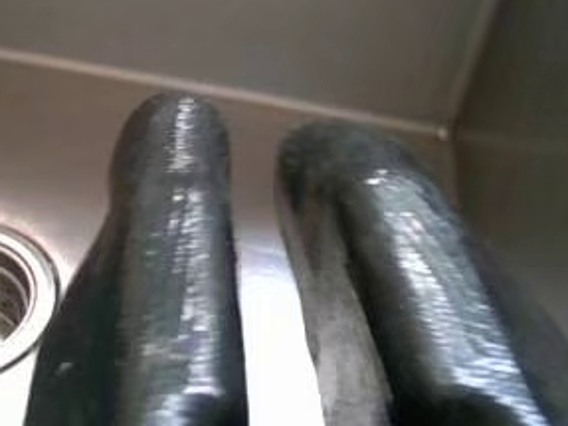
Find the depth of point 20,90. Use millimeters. 515 mm.
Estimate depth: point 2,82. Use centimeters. 51.6 cm.
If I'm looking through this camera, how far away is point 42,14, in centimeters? 49.9 cm.
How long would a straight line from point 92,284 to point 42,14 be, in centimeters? 47.8 cm.
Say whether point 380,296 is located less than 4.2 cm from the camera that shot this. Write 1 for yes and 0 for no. 0
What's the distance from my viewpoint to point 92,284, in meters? 0.064 m.
